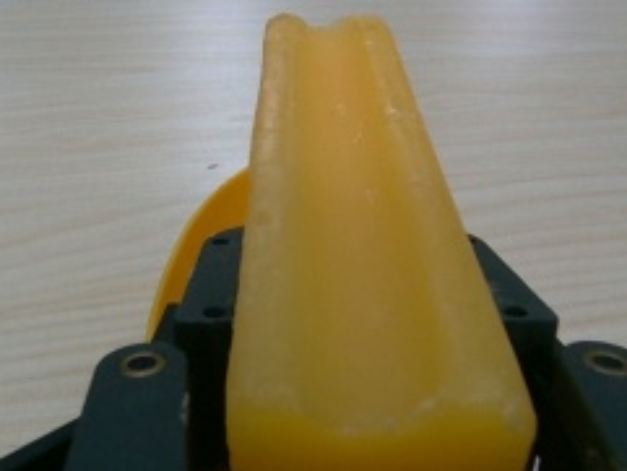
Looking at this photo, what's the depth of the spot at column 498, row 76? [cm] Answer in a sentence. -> In camera coordinates, the spot at column 498, row 76 has a depth of 34.5 centimeters.
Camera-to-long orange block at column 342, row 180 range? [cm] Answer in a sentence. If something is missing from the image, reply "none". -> Judging by eye, the long orange block at column 342, row 180 is 9.2 centimeters from the camera.
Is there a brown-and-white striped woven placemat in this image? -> Nope.
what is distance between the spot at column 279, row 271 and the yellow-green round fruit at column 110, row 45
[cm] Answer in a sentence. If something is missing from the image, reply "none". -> none
